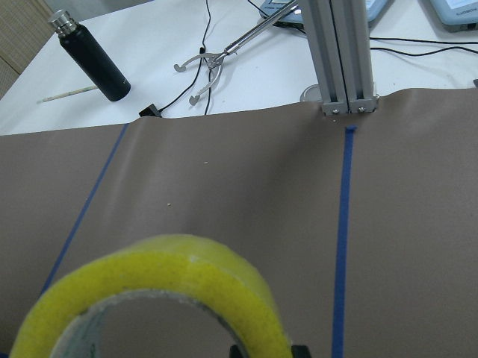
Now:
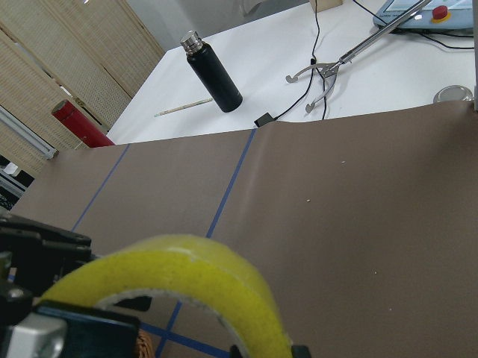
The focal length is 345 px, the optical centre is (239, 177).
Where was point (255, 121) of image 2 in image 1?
[140, 113]
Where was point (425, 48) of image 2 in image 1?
[303, 43]
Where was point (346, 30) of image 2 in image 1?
[237, 19]
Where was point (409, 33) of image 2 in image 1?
[290, 28]
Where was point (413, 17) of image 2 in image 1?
[293, 11]
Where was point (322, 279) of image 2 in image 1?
hidden
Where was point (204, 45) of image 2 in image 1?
[78, 26]
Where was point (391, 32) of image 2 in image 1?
[275, 25]
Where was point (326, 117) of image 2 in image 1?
[209, 111]
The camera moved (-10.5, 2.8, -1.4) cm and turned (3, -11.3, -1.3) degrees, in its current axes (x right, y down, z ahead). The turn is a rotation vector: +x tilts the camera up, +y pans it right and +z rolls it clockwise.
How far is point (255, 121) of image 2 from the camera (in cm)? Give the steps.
Same point in image 1: (140, 113)
Lens distortion: small
Without the rotation = (140, 113) rotated by (-3, 11.3, 1.3) degrees = (212, 132)
Shift in x = 212 - 255 = -43 px
Pixels from centre = 212 - 239 = -27 px
Depth = (focal length · move right - pixels from centre · move ahead) / shift = (345 · (-10.5) - (-27) · (-1.4)) / (-43) = (-3622.5 - 37.8) / (-43) = -3660.3 / (-43) = 85.1 cm
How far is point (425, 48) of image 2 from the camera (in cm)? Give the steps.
Same point in image 1: (303, 43)
Lens distortion: small
Without the rotation = (303, 43) rotated by (-3, 11.3, 1.3) degrees = (378, 59)
Shift in x = 378 - 425 = -47 px
Pixels from centre = 378 - 239 = 139 px
Depth = (focal length · move right - pixels from centre · move ahead) / shift = (345 · (-10.5) - 139 · (-1.4)) / (-47) = (-3622.5 - (-194.6)) / (-47) = -3427.9 / (-47) = 72.9 cm
